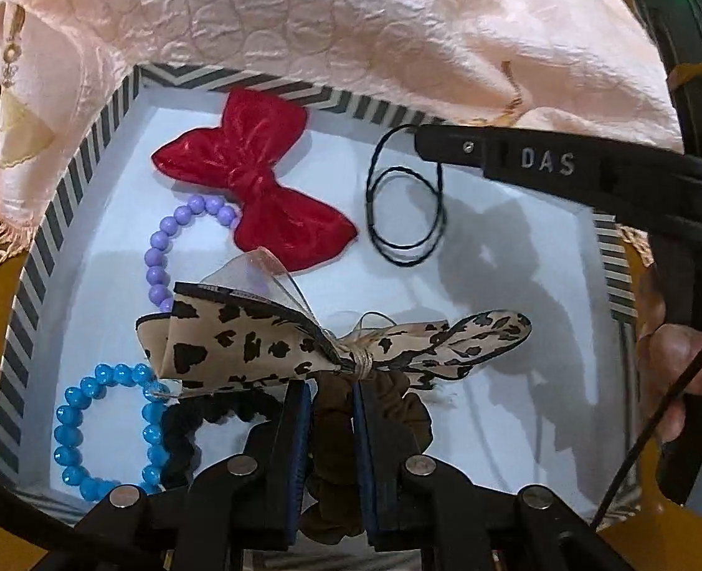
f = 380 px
Could you estimate how far pixel (351,173) is from the camera?
A: 21 cm B: 10 cm
-> A
Could you estimate how far pixel (488,105) is from the camera?
A: 52 cm B: 37 cm C: 19 cm D: 26 cm
-> D
Could you estimate how far pixel (131,76) is from the camera?
A: 16 cm B: 11 cm C: 8 cm D: 5 cm
-> A
Could you estimate how far pixel (87,32) is from the camera?
A: 30 cm B: 16 cm C: 112 cm D: 58 cm
-> B
Could you estimate how far pixel (104,300) is from the camera?
A: 15 cm B: 8 cm
-> A
